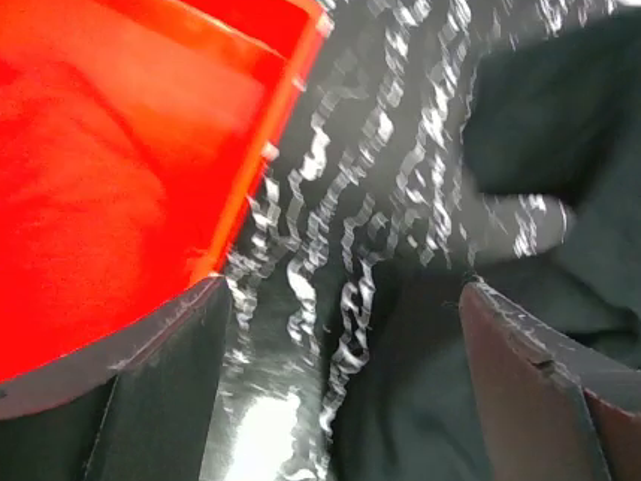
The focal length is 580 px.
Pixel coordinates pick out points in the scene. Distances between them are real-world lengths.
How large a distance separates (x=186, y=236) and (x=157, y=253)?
2.7cm

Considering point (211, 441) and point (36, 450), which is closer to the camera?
point (36, 450)

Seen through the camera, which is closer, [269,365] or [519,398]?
[519,398]

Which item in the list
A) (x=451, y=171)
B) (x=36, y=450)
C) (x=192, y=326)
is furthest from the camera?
(x=451, y=171)

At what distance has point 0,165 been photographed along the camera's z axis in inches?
17.88

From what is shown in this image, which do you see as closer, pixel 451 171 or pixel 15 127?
pixel 15 127

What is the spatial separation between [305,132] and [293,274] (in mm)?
140

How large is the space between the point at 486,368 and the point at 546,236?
0.537 meters

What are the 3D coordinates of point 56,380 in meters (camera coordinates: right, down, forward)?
(-0.037, 0.020, 0.084)

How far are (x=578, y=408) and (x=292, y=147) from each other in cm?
49.9

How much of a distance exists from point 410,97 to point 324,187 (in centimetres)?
14.5

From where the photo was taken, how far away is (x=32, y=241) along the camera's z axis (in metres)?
0.451

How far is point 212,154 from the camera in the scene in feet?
1.717

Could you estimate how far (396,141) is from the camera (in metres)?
0.593

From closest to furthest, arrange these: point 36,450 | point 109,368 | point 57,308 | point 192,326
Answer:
point 36,450, point 109,368, point 192,326, point 57,308

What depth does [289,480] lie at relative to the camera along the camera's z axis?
1.607 feet

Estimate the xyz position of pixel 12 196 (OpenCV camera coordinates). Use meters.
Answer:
(-0.233, -0.034, 0.452)

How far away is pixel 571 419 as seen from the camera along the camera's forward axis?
0.077 meters

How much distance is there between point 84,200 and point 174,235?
2.91 inches

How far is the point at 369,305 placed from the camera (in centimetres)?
54.4

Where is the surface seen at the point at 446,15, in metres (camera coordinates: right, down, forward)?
(0.144, -0.258, 0.651)

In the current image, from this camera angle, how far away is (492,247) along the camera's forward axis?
59.8 cm

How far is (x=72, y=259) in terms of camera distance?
0.457 metres
